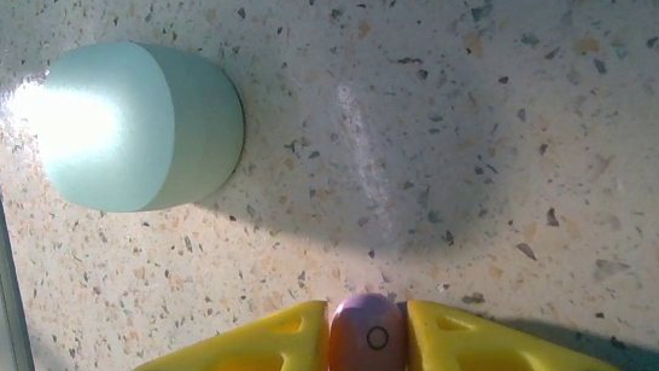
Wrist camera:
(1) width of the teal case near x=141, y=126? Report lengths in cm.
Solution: 3.6 centimetres
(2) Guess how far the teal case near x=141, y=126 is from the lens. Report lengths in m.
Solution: 0.102 metres
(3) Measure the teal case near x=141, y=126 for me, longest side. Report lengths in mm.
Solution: 54 millimetres
